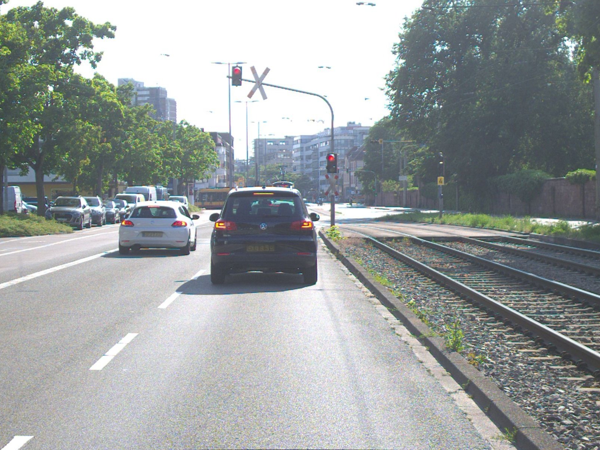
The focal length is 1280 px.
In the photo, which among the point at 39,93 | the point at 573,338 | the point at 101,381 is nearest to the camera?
the point at 101,381

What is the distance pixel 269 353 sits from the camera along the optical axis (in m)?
12.0

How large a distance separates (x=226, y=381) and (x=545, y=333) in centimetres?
484

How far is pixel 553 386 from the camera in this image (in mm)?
10109

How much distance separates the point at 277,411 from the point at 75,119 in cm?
5858

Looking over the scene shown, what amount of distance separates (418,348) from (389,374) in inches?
74.2

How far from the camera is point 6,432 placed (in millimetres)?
7994

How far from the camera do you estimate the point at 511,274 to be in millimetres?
24586

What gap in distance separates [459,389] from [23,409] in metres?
3.32

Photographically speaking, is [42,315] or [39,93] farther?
[39,93]

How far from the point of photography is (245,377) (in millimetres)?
10331

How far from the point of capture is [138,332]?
1377 cm

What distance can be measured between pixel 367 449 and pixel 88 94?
60889 mm

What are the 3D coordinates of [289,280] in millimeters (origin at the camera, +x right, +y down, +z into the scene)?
(-183, 964, 22431)

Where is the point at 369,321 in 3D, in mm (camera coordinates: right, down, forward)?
(814, 1129, 15091)

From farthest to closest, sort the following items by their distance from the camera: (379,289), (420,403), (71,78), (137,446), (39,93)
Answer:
(71,78), (39,93), (379,289), (420,403), (137,446)

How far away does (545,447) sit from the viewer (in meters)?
7.43

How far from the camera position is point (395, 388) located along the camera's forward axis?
994 centimetres

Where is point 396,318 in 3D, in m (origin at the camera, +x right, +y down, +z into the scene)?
(1.19, 1.14, 15.82)

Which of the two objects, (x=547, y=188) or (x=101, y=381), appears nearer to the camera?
(x=101, y=381)

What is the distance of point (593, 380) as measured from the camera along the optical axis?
10.7m

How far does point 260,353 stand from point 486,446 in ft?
14.8
